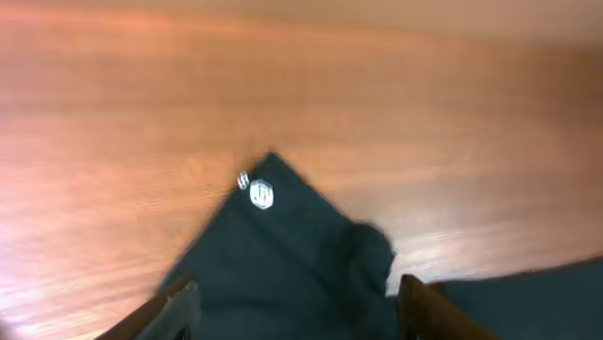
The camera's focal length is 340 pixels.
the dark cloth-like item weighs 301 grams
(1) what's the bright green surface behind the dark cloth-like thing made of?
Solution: the surface behind it isn't bright green, it's a brownish orange.
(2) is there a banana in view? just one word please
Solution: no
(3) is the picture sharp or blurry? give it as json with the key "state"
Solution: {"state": "blurry"}
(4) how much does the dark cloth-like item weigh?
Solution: 301 grams
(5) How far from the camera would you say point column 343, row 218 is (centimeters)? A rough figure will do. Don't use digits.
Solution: twenty-nine centimetres
